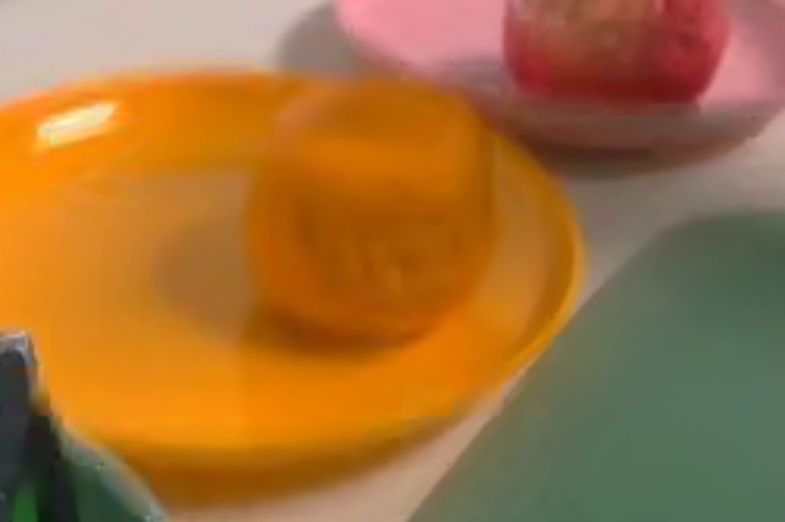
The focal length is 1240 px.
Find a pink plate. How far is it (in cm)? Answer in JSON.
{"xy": [414, 4], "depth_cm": 52.0}
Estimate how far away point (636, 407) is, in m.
0.306
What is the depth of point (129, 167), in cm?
39.4
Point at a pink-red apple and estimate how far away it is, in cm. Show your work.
Location: (614, 10)
Edge pixels: (505, 1), (726, 18)
Size in the image = sqrt((726 - 505)^2 + (18 - 1)^2) = 222 px
Physical size ≈ 7.5 cm
Depth = focal length * physical size / size in the image = 1240 * 7.5 / 222 = 41.9 cm
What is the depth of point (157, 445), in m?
0.265
